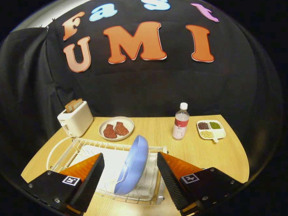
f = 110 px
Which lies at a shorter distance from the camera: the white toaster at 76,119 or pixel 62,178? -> pixel 62,178
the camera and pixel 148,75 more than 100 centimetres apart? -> nope
